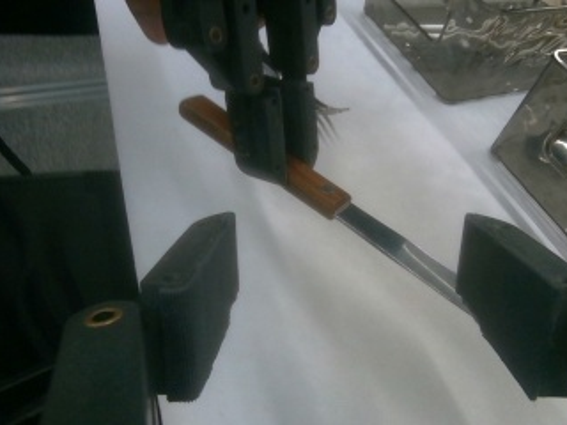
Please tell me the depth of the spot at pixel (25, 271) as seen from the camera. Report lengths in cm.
The spot at pixel (25, 271) sits about 25.0 cm away.
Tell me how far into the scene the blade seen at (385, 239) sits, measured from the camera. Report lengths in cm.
That's 15.4 cm.
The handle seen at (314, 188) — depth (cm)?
The handle seen at (314, 188) sits about 16.4 cm away.
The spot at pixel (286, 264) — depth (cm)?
About 20.2 cm from the camera.
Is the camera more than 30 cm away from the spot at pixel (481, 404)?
no
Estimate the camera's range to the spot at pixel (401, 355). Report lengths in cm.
The spot at pixel (401, 355) sits about 17.8 cm away.
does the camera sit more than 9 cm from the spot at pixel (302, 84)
yes
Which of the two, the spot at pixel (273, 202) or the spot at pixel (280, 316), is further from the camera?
The spot at pixel (273, 202), by depth.
